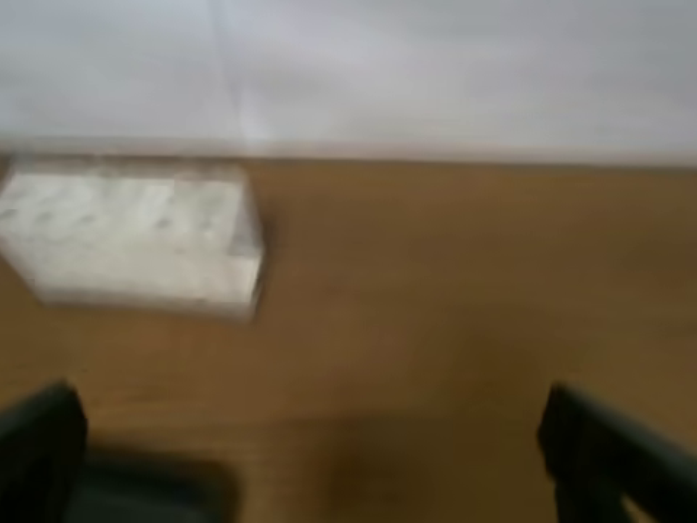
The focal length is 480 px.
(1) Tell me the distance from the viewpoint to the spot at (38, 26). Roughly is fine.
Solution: 0.39 metres
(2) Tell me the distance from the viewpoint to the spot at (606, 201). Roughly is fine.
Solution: 0.43 metres
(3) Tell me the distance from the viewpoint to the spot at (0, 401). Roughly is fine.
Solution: 0.32 metres
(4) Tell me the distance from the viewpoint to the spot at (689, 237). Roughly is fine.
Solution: 0.40 metres
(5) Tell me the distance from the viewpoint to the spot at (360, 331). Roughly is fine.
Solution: 0.35 metres
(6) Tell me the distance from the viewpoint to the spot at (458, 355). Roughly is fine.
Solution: 0.34 metres
